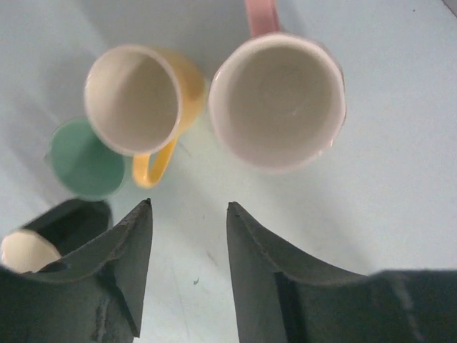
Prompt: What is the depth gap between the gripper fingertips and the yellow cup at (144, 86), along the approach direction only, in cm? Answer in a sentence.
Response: Ignoring sideways offset, the yellow cup at (144, 86) is ahead of the fingertips along the gripper's pointing direction by 15.0 centimetres.

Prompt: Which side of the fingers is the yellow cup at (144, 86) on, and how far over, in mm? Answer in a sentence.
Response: The left-right offset of the yellow cup at (144, 86) with respect to the end effector is 41 millimetres to the left.

